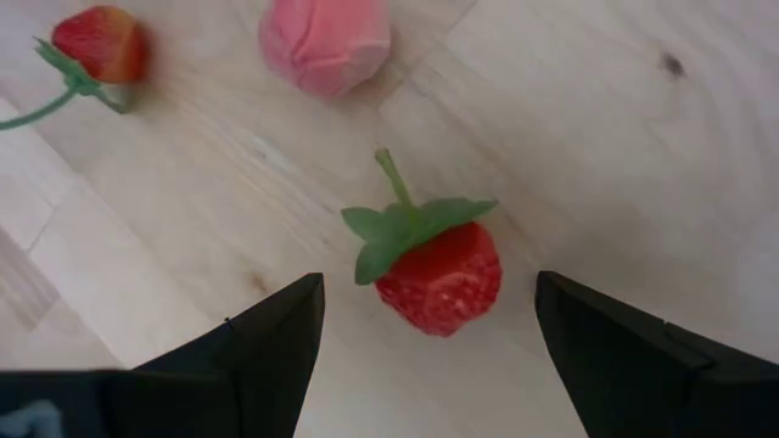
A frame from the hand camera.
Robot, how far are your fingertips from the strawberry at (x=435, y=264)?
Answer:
Something like 0.015 m.
